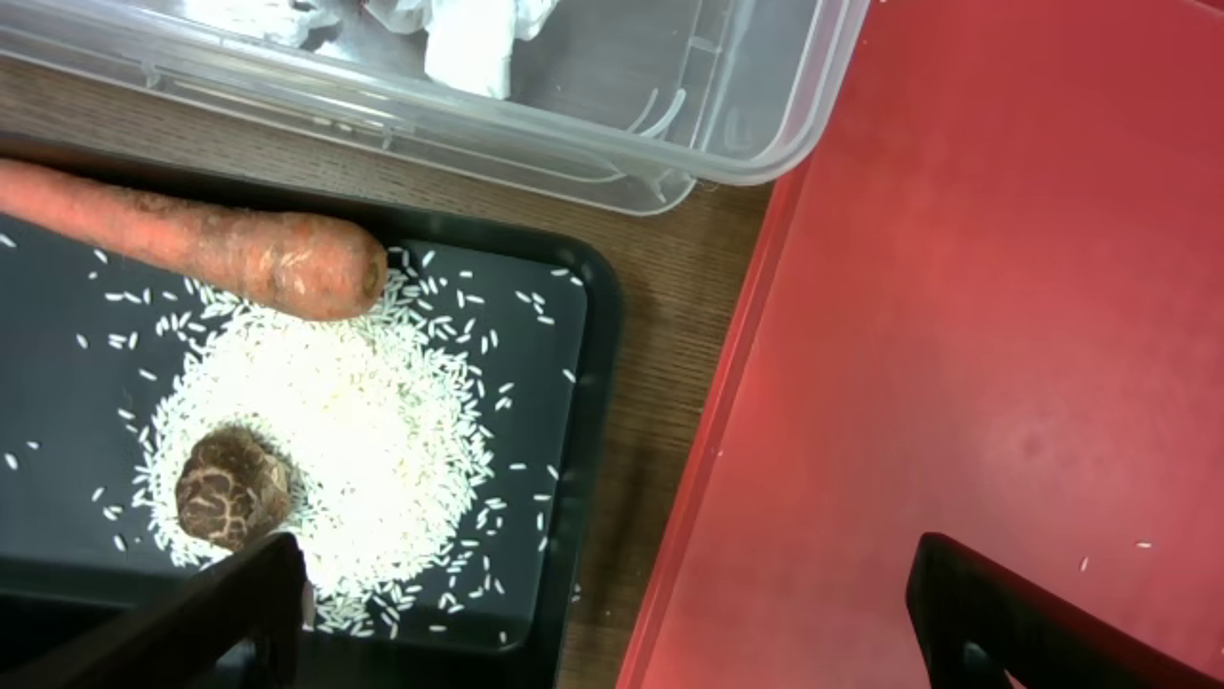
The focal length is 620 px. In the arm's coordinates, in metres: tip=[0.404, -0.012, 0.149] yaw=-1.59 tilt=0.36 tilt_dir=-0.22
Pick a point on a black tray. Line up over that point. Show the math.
Black tray: pixel (58, 400)
Spot straight below the gripper: (581, 392)
Offset right in the picture ≈ -0.198 m
Offset up in the picture ≈ -0.002 m
Picture right, in the arm's axes = (cos(yaw), sin(yaw)) = (cos(-1.59), sin(-1.59)) = (-0.019, -1.000)
Picture up, in the arm's axes = (-sin(yaw), cos(yaw)) = (1.000, -0.019)
Move = offset right · picture right + offset up · picture up = -0.198 · (-0.019, -1.000) + (-0.002) · (1.000, -0.019) = (0.002, 0.198) m
Goal = tip + move = (0.404, -0.012) + (0.002, 0.198) = (0.406, 0.186) m
Length of the move = √(0.002² + 0.198²) = 0.198 m
Already lined up (within 0.02 m)? 0.198 ≥ 0.02, so no
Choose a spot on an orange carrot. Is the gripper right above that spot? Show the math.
Orange carrot: pixel (190, 244)
Spot straight below the gripper: (581, 392)
Offset right in the picture ≈ -0.131 m
Offset up in the picture ≈ 0.055 m
Picture right, in the arm's axes = (cos(yaw), sin(yaw)) = (cos(-1.59), sin(-1.59)) = (-0.019, -1.000)
Picture up, in the arm's axes = (-sin(yaw), cos(yaw)) = (1.000, -0.019)
Move = offset right · picture right + offset up · picture up = -0.131 · (-0.019, -1.000) + 0.055 · (1.000, -0.019) = (0.057, 0.130) m
Goal = tip + move = (0.404, -0.012) + (0.057, 0.130) = (0.461, 0.118) m
Length of the move = √(0.057² + 0.130²) = 0.142 m
Lined up (within 0.02 m)? 0.142 ≥ 0.02, so no
